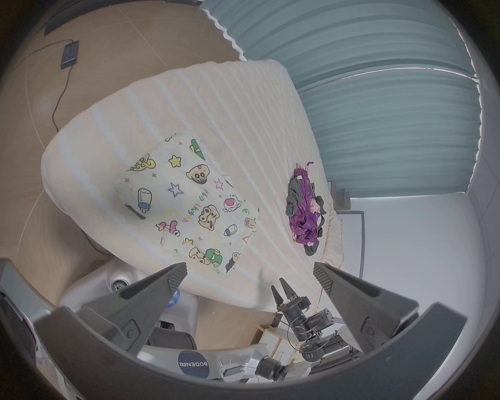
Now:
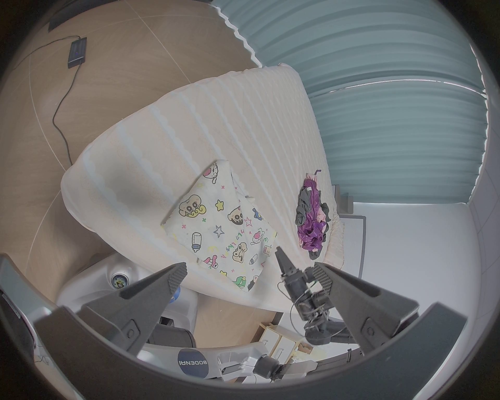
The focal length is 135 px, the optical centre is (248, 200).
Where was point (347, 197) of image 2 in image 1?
[343, 193]
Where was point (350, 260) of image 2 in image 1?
[349, 257]
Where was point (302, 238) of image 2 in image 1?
[295, 231]
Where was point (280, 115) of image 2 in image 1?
[264, 102]
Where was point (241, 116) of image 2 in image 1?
[217, 97]
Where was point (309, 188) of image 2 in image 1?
[300, 177]
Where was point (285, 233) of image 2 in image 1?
[273, 223]
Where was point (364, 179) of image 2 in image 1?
[359, 174]
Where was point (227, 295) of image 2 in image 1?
[203, 290]
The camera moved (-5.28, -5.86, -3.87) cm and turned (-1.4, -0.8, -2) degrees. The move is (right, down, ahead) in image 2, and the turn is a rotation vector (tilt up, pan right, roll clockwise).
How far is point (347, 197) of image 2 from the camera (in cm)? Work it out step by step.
Same point in image 1: (343, 193)
Lens distortion: too large to triangulate
Depth by eye ≈ 194.0 cm
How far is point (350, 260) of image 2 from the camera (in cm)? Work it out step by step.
Same point in image 1: (349, 257)
Lens distortion: too large to triangulate
Depth by eye ≈ 136.2 cm
